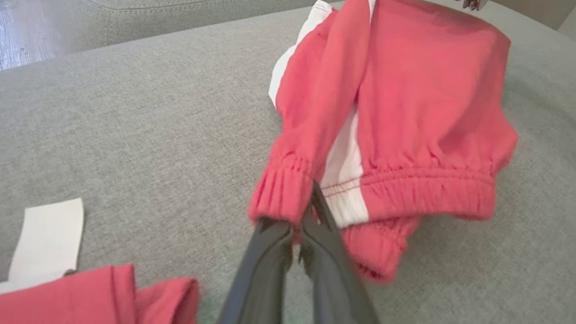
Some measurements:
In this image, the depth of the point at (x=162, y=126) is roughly 7.0 in.
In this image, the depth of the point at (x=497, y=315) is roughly 5.1 in.
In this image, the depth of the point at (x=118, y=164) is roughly 6.1 in.
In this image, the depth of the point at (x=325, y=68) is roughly 5.5 in.
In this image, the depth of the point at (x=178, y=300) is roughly 3.9 in.
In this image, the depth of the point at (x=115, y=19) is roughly 15.0 in.
